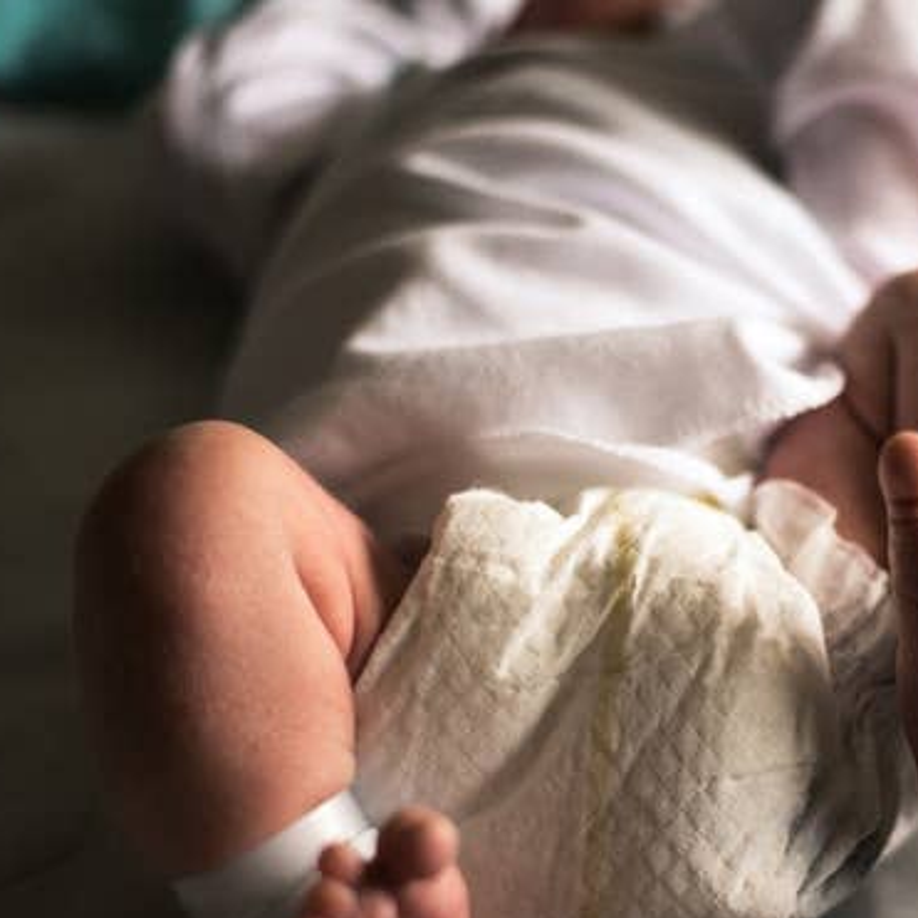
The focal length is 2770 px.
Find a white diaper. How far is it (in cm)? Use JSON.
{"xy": [642, 728], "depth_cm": 53.6}
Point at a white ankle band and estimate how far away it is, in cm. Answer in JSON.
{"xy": [263, 911], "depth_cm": 51.4}
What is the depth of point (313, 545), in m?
0.54
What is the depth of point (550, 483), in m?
0.59
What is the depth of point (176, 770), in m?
0.51
